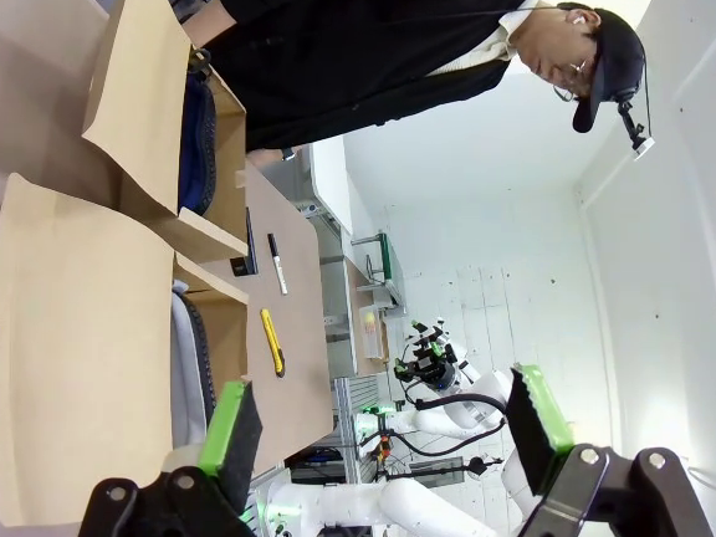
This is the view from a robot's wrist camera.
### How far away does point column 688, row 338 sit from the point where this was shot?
1918 mm

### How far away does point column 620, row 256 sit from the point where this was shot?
2731 mm

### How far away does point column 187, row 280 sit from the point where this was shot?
506 mm

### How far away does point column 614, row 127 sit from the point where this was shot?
2635 mm

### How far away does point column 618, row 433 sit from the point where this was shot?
2694 mm

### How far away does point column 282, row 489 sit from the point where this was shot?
1024 mm

